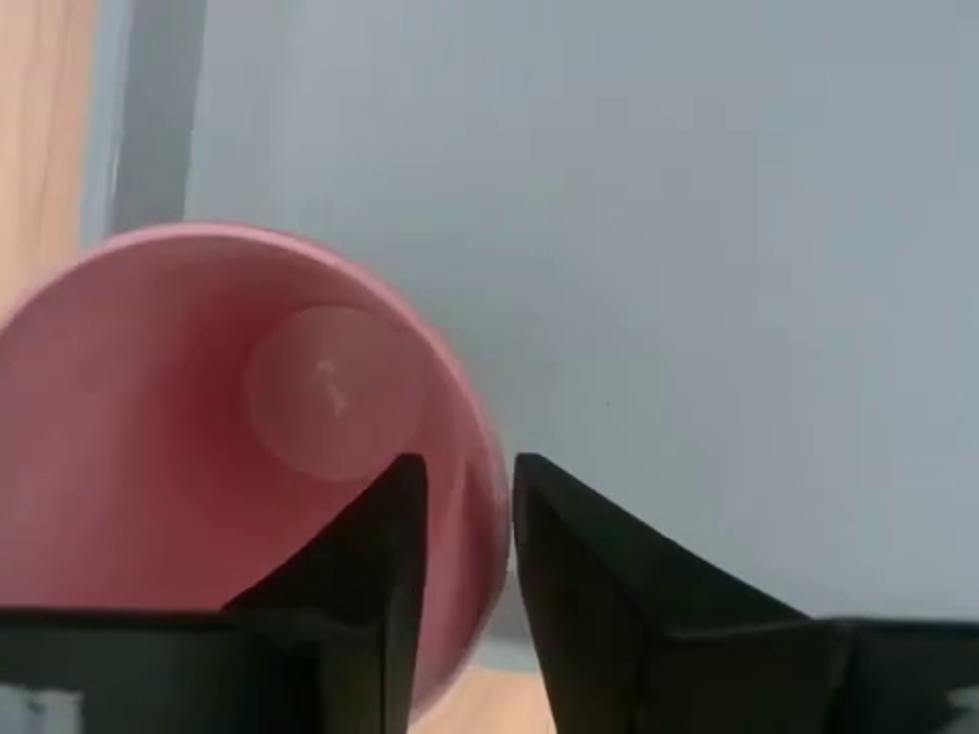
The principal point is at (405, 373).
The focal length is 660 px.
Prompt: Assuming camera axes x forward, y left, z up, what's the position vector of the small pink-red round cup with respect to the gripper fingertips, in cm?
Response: (4.2, 5.3, 1.9)

